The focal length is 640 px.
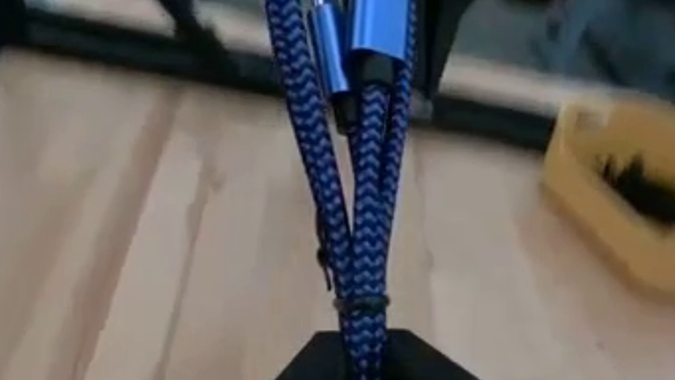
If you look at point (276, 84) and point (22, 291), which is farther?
point (276, 84)

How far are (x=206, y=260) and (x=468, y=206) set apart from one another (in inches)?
9.92

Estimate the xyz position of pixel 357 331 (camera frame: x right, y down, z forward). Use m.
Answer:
(0.003, 0.021, 0.093)

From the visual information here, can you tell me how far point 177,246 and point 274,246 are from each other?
0.07 m

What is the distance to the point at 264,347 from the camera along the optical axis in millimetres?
410

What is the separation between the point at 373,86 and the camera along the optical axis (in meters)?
0.10

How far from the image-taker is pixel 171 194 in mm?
504

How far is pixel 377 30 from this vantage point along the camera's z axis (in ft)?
0.34

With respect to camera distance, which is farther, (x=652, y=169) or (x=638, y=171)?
(x=652, y=169)

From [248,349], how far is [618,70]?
306.9cm

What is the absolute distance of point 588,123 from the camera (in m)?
0.65

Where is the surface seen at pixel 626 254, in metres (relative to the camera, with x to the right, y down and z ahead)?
(0.245, 0.056, 0.555)

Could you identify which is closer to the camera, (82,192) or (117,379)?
(117,379)

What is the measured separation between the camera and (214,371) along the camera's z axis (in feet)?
1.27

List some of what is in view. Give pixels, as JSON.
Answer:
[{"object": "purple-blue braided USB-C cable", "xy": [351, 123]}]

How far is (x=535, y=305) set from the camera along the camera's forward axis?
1.667ft

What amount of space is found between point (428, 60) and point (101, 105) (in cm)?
37.1

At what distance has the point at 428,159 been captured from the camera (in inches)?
24.98
